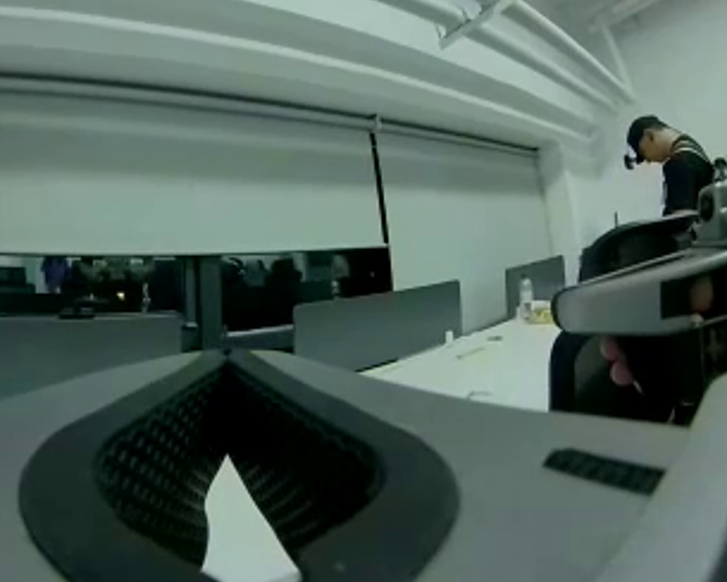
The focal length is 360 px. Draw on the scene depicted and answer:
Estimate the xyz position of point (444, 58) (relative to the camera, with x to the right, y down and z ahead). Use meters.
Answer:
(0.451, -1.033, 1.536)

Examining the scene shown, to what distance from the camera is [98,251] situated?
0.912 meters

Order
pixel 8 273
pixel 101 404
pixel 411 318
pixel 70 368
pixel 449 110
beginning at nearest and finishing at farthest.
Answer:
1. pixel 101 404
2. pixel 70 368
3. pixel 8 273
4. pixel 411 318
5. pixel 449 110

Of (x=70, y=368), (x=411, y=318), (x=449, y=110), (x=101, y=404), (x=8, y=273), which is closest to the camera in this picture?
(x=101, y=404)

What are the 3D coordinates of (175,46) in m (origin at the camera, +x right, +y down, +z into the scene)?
(-0.544, -0.755, 0.838)

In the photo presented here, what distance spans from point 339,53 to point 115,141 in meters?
0.960

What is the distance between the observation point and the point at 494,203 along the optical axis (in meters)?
2.316

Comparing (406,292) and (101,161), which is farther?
(406,292)

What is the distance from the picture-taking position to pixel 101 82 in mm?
817

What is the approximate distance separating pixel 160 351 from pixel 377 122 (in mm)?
1367

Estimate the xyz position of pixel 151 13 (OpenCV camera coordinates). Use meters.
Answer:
(-0.611, -0.863, 0.764)

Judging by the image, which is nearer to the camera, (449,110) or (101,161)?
(101,161)

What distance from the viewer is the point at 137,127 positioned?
3.115 feet

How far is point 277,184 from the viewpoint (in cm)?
132.5

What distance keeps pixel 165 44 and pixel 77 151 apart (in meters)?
0.467

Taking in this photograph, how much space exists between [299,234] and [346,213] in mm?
261

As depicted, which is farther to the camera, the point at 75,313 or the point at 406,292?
the point at 406,292

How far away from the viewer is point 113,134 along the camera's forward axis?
0.898 m

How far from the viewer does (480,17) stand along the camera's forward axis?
1.222 meters

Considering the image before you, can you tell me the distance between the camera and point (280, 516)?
9.7cm

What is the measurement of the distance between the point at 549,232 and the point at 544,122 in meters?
0.787

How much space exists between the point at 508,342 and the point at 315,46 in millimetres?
1357

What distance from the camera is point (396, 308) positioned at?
1326 mm
